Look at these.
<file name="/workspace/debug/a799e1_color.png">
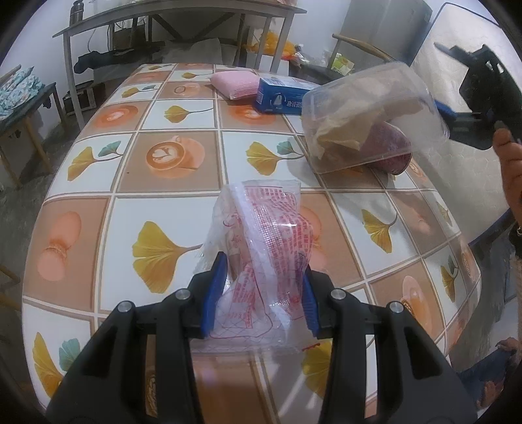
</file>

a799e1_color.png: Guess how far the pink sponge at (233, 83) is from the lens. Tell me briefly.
262 millimetres, roughly.
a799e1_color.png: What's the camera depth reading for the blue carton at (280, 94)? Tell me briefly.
About 252 millimetres from the camera.
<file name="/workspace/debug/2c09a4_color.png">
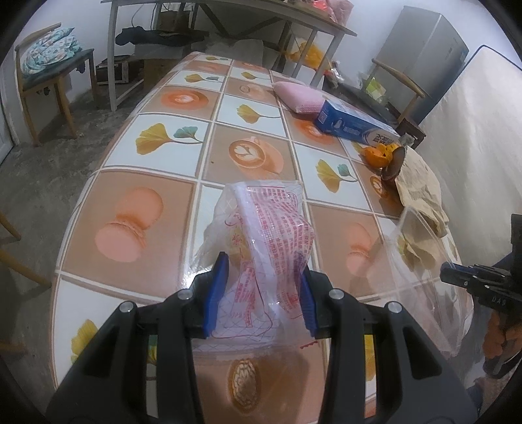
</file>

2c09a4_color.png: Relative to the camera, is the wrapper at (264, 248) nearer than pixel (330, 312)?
No
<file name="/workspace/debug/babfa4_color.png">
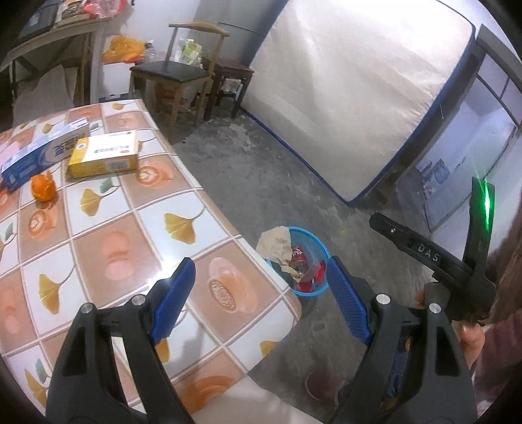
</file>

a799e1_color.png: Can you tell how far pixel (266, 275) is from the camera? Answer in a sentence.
I'd say 97 millimetres.
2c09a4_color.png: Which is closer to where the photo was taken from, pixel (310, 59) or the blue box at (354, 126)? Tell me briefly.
Going with the blue box at (354, 126).
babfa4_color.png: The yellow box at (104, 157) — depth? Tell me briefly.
Somewhere near 216 millimetres.
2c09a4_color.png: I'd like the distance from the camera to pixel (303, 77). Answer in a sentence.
It's roughly 1416 millimetres from the lens.
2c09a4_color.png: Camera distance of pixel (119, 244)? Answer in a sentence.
The camera is 108 millimetres from pixel (119, 244).
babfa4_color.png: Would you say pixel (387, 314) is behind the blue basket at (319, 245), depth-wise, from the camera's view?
No
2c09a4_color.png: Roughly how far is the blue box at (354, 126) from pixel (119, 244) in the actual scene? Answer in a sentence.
That's roughly 351 millimetres.
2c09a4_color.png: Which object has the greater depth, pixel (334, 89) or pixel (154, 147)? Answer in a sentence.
Pixel (334, 89) sits farther back.
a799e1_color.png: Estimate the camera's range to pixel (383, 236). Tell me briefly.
Looks like 176 millimetres.
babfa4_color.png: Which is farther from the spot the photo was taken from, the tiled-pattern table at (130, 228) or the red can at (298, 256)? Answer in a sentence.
The red can is farther.
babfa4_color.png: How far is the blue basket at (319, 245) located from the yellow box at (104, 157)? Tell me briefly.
Around 676 millimetres, point to point.
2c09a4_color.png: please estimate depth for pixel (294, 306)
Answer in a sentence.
I'd say 109 millimetres.
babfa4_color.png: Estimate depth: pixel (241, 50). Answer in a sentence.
It's about 1445 millimetres away.
